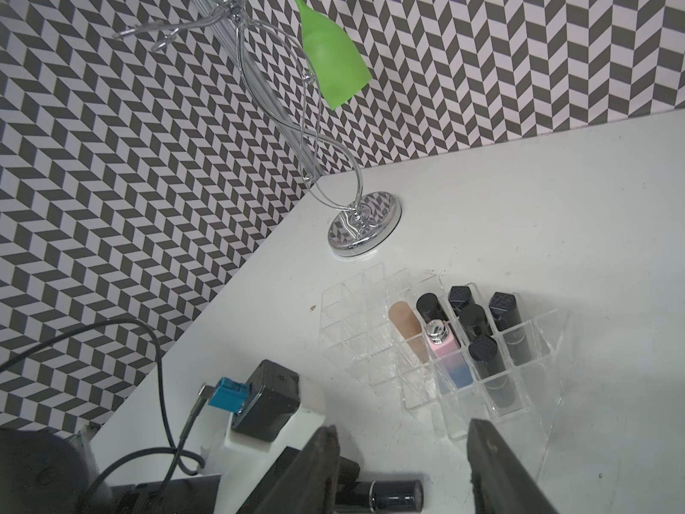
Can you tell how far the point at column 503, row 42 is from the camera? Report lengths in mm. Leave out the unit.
410
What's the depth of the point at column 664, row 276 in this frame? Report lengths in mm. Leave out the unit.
213
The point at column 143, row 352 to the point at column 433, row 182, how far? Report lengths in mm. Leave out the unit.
651
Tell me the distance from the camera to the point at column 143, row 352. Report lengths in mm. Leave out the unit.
636
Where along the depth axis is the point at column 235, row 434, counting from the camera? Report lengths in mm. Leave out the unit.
175
